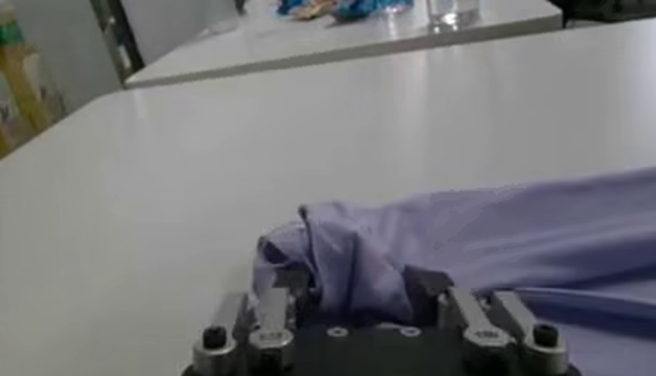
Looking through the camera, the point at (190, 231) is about 31.2 centimeters away.
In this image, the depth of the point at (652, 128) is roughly 31.6 centimeters.
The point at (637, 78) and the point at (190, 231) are 35.7 centimeters apart.
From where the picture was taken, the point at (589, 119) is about 34.5 centimeters away.
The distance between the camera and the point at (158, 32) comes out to 219.0 centimeters.
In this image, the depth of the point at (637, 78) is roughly 38.7 centimeters.
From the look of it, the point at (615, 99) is 36.3 centimeters from the camera.
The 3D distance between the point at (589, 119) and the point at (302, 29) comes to 55.8 centimeters.
